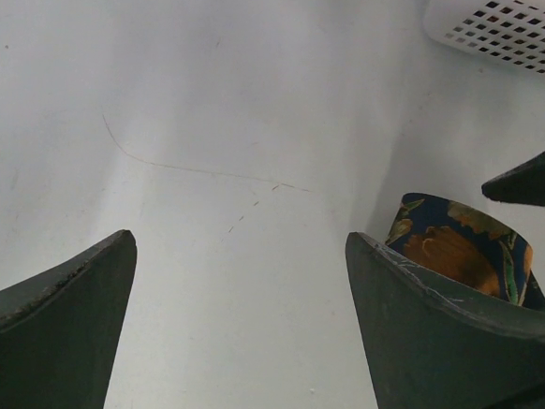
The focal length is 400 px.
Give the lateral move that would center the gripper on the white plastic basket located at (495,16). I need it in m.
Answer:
0.178 right
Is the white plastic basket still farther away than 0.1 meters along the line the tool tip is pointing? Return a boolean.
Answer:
True
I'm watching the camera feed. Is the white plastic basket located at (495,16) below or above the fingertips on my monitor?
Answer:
Above
